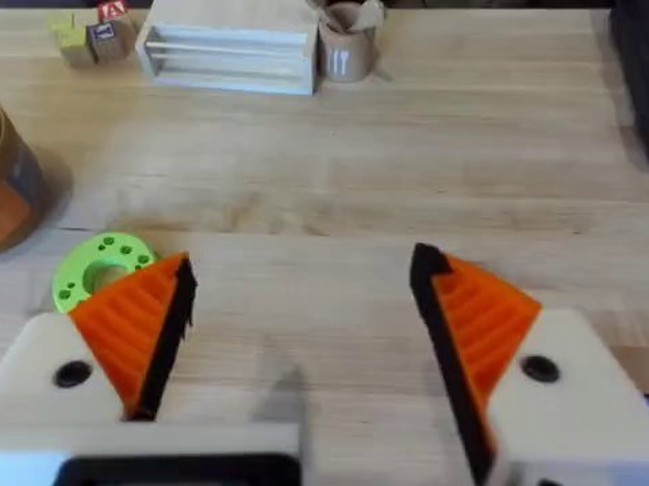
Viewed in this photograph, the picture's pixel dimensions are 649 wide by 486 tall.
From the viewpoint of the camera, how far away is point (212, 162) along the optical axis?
498mm

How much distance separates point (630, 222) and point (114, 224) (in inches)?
19.10

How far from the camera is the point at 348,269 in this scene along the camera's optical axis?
445 mm

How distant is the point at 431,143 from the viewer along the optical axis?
51.5 centimetres

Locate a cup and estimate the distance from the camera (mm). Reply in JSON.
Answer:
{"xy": [344, 41], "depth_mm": 507}

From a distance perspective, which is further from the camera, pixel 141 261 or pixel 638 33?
pixel 638 33

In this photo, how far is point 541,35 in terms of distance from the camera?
1.950 feet

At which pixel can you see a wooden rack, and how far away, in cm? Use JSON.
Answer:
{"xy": [233, 54], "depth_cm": 52.4}

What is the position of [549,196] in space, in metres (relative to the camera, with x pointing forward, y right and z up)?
(0.488, 0.215, 0.045)

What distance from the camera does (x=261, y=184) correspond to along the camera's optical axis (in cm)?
48.7

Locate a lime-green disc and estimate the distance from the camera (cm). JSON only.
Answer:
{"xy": [98, 266], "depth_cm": 42.5}

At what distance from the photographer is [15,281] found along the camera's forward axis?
43.1 centimetres

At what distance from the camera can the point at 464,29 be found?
23.56 inches

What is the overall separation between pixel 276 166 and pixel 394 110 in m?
0.145

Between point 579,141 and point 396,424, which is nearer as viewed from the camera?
point 396,424

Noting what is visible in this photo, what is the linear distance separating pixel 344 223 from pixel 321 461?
0.207m

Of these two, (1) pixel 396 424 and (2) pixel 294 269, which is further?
(2) pixel 294 269

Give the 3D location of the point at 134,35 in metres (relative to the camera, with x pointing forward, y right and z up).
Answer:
(0.575, -0.228, 0.249)

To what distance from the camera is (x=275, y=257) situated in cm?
44.9

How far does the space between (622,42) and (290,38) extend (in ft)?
1.210
